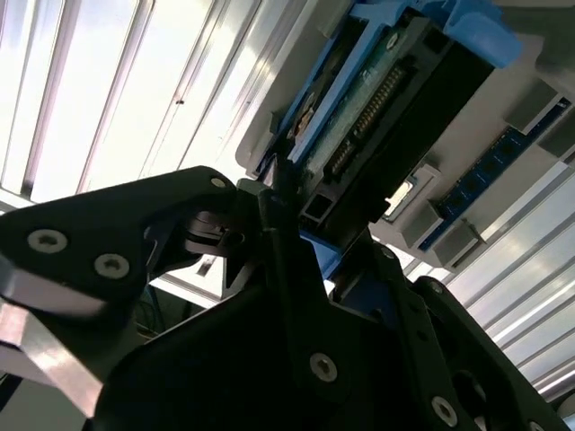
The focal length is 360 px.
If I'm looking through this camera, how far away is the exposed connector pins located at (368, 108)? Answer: About 4 in.
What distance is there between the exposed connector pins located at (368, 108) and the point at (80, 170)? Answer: About 10 in.
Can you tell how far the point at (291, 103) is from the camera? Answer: About 9 in.
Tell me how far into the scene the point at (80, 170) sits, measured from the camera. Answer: About 11 in.
